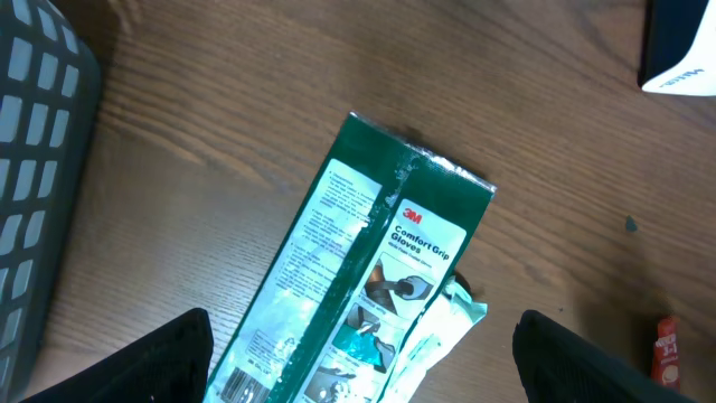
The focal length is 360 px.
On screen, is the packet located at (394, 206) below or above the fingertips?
Above.
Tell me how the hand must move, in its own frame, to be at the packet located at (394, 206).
2.8 centimetres right, 6.3 centimetres down and 19.6 centimetres forward.
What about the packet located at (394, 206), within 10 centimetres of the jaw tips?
No.
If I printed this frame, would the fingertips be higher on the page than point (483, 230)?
No.
